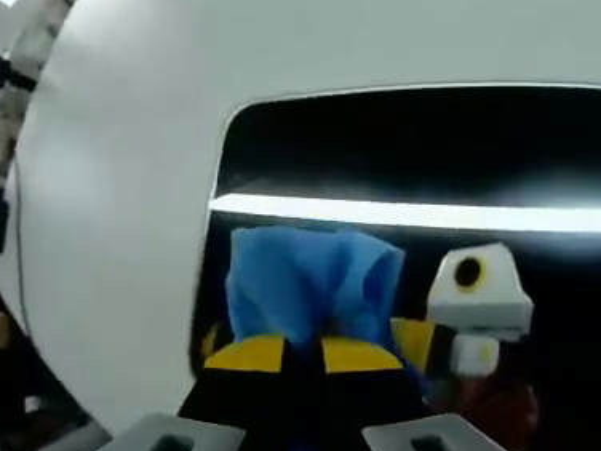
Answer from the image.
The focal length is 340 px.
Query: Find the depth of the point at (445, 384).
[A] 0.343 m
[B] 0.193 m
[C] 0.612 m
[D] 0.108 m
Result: D
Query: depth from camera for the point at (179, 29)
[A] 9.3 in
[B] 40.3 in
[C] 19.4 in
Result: A
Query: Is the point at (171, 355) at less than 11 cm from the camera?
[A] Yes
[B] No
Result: B
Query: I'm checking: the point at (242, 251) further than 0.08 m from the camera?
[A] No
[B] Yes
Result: B
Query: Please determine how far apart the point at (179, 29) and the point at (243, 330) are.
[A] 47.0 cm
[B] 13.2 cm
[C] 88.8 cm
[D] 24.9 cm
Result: D
